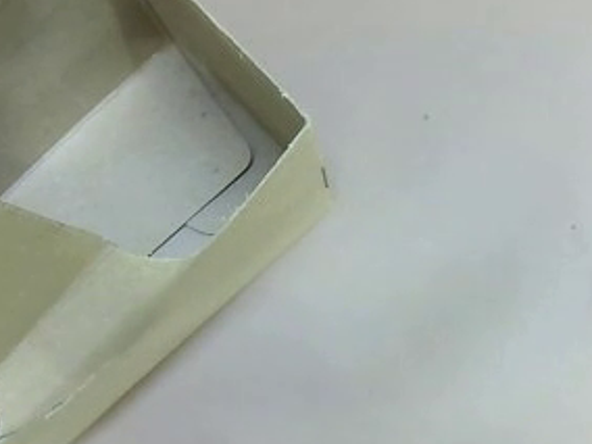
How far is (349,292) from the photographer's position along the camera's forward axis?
239 millimetres

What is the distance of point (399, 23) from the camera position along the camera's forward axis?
25.6 centimetres

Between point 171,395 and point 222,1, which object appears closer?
point 171,395

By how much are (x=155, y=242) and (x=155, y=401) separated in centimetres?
5.3

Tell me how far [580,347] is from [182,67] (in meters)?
0.163

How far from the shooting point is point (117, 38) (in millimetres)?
243

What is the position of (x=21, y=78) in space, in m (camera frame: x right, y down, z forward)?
(-0.086, -0.047, 0.226)

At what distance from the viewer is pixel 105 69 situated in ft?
0.820

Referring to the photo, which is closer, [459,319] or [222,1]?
[459,319]

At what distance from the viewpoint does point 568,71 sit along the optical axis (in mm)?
245

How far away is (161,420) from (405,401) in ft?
0.260

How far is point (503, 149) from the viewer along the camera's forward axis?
242mm

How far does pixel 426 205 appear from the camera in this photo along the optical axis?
0.242 metres

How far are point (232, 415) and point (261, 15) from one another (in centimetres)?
13.8

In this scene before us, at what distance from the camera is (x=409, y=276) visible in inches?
9.36

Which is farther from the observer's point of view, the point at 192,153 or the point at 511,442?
the point at 192,153

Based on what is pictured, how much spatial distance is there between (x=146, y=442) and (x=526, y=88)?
0.173m

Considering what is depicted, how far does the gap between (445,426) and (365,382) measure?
2.9 centimetres

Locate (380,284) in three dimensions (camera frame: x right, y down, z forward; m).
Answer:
(0.027, 0.020, 0.238)

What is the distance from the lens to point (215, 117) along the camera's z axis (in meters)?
0.256

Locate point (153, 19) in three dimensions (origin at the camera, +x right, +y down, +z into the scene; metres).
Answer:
(-0.048, -0.069, 0.248)
